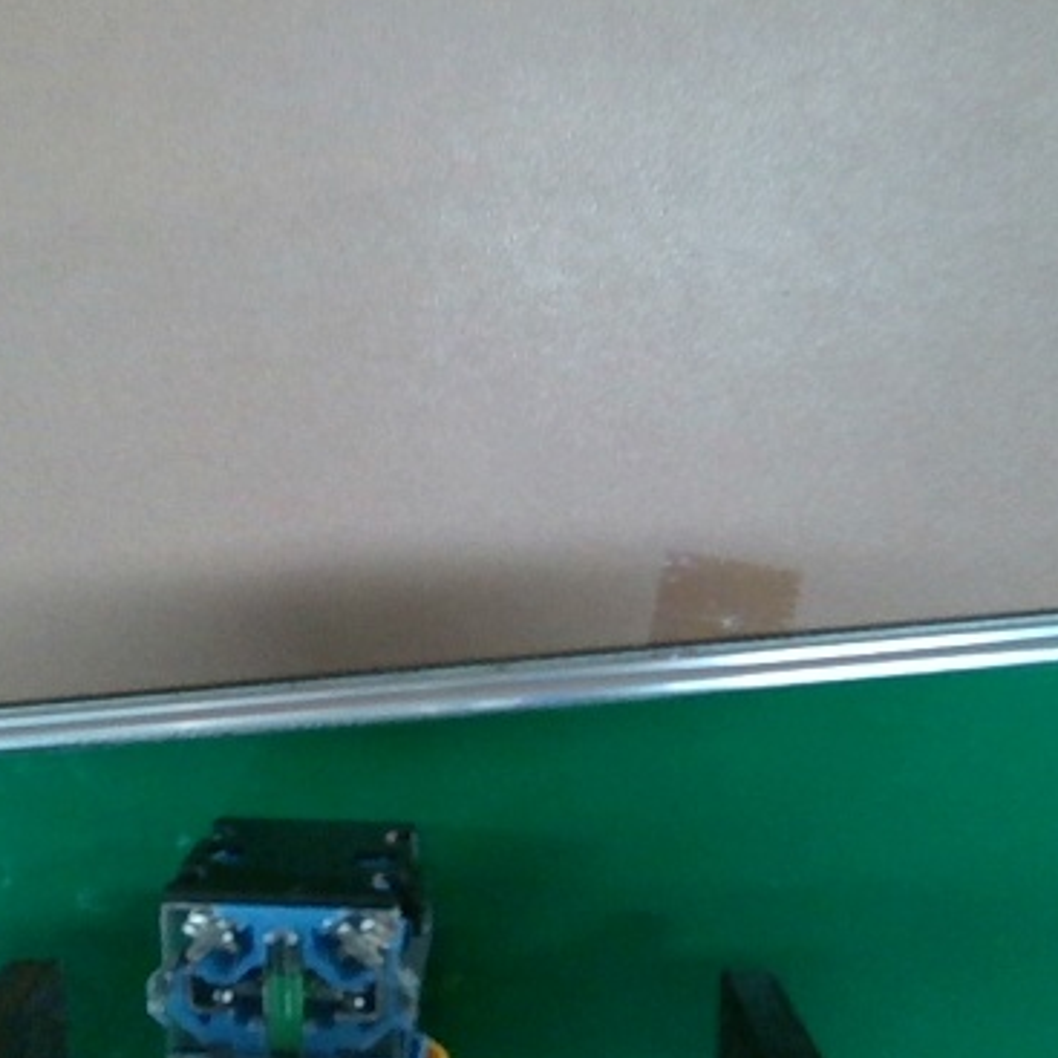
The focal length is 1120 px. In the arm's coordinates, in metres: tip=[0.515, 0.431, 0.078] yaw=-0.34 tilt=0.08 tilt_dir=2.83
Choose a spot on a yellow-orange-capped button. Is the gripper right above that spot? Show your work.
Yellow-orange-capped button: pixel (289, 1004)
Where the gripper would land: (401, 998)
Offset right in the image ≈ -0.010 m
Offset up in the image ≈ 0.010 m
Image right, in the arm's axes = (cos(yaw), sin(yaw)) = (cos(-0.34), sin(-0.34)) = (0.943, -0.333)
Image up, in the arm's axes = (-sin(yaw), cos(yaw)) = (0.333, 0.943)
Move = offset right × image right + offset up × image up = -0.010 × (0.943, -0.333) + 0.010 × (0.333, 0.943) = (-0.006, 0.013) m
Target = tip + move = (0.515, 0.431) + (-0.006, 0.013) = (0.509, 0.444) m
Distance to move = √((-0.006)² + 0.013²) = 0.014 m
Lined up (within 0.02 m)? 0.014 < 0.02, so yes
